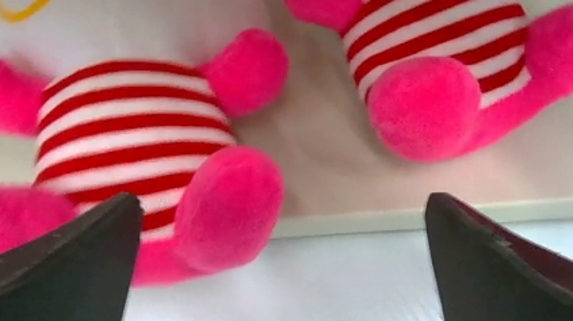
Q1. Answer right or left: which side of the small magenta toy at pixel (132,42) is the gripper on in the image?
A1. right

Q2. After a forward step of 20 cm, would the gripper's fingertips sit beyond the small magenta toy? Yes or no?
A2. yes

